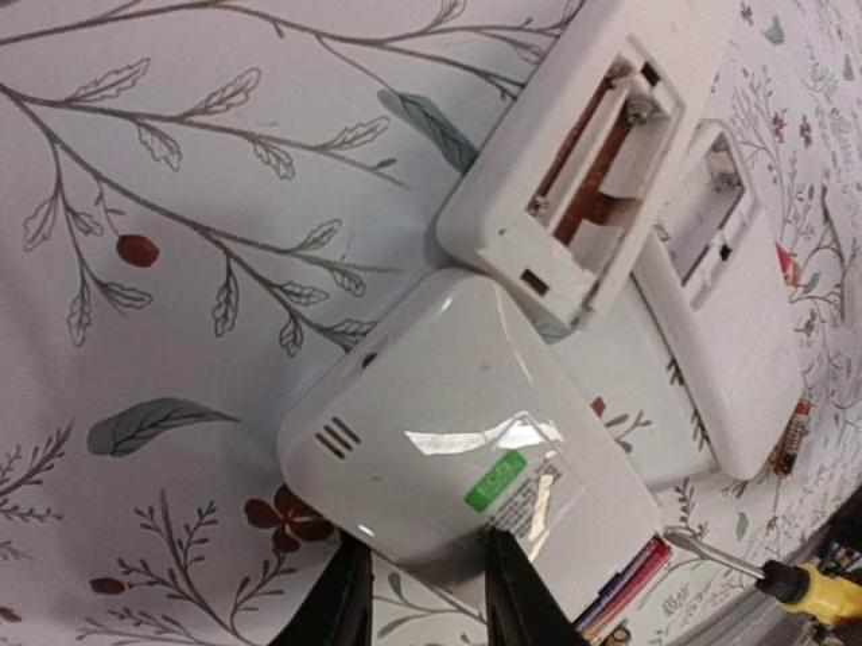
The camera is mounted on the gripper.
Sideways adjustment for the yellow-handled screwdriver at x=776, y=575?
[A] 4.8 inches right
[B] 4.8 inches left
[A]
